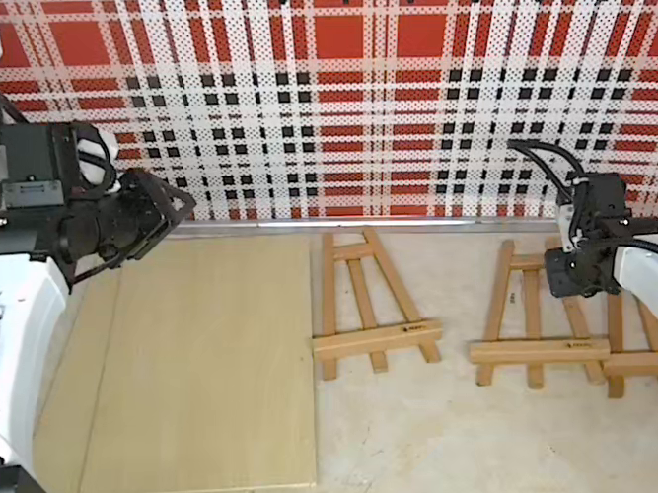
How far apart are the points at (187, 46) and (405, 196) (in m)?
0.447
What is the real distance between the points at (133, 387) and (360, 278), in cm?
38.4
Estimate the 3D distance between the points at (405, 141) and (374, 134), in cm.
5.3
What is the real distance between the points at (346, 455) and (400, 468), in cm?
7.4
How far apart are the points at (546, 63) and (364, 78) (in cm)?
26.5
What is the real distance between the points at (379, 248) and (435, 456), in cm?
37.1
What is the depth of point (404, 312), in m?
1.114
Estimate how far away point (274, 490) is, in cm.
92.6
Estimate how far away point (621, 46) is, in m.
1.030
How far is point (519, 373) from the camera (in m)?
1.054
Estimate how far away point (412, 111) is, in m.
1.120
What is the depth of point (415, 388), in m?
1.051
